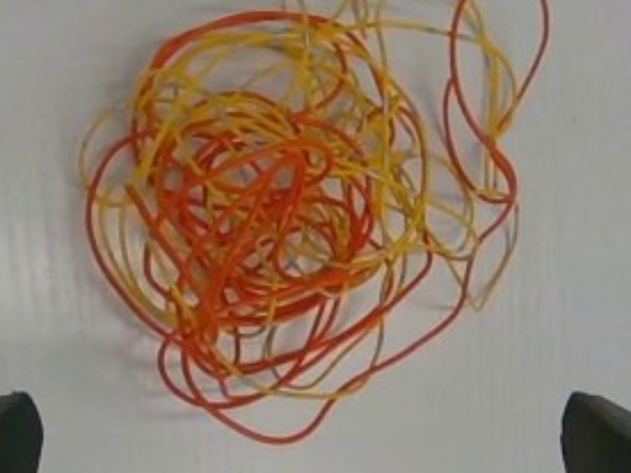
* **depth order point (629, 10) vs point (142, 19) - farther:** point (629, 10)
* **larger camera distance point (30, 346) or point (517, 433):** point (517, 433)
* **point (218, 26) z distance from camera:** 269 mm
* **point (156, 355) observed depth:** 266 mm
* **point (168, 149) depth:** 254 mm
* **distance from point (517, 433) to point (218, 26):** 176 mm
